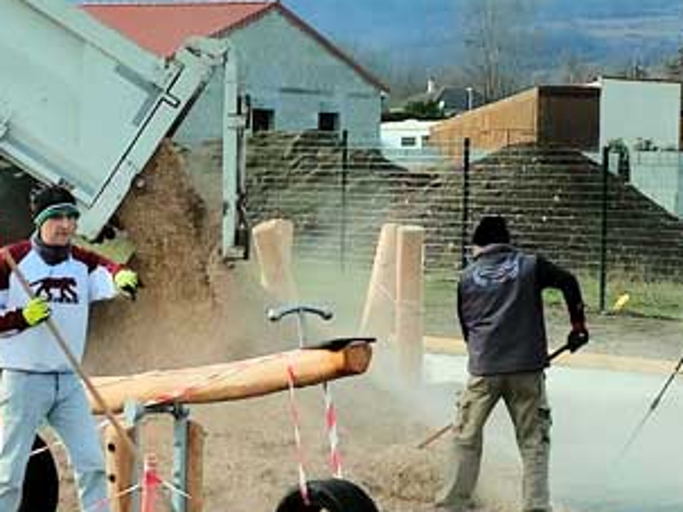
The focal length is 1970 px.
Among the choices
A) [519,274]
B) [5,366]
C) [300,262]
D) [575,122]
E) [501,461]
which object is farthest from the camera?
[575,122]

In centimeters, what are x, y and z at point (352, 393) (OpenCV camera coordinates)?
(8, 92, 1330)

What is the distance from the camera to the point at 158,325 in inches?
500

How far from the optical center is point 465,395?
10.4 metres

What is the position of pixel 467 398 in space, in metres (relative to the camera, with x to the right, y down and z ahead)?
(0.66, 0.75, 10.39)

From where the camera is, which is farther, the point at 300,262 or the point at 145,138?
the point at 300,262

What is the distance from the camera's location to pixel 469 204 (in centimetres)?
2833

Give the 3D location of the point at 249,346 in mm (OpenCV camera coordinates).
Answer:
(-591, 576, 12663)

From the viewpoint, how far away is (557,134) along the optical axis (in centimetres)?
6150

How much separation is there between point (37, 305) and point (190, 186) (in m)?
4.41

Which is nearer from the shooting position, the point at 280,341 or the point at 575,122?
the point at 280,341

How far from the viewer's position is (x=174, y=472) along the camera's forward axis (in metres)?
9.14

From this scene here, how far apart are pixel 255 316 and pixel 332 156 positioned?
17.8 m

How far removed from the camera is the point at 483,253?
34.5 ft

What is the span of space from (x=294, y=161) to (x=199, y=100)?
18.5 metres

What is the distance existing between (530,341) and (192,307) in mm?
3042

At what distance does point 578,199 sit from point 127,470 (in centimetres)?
2048

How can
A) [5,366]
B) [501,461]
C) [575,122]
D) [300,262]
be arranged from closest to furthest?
[5,366]
[501,461]
[300,262]
[575,122]

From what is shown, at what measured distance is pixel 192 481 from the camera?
9078 millimetres

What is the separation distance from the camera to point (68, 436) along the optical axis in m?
8.60

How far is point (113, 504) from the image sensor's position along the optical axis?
29.1 ft

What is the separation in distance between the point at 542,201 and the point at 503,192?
61 centimetres
